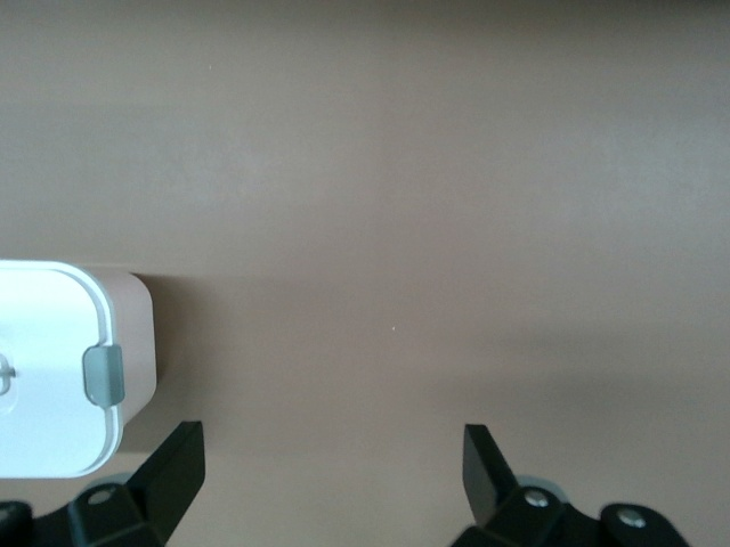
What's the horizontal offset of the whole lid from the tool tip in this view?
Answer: left 308 millimetres
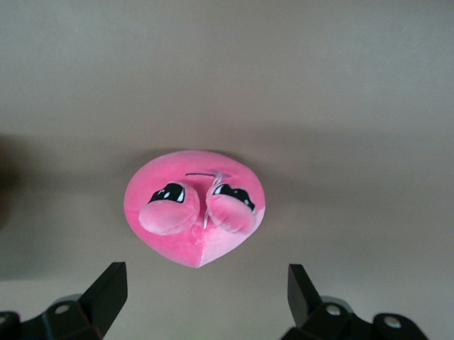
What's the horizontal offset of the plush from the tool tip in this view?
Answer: left 20 millimetres
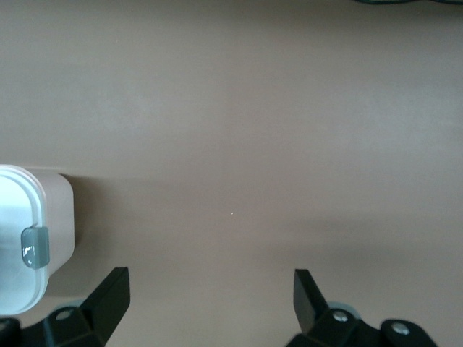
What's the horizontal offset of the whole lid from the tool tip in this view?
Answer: left 314 millimetres
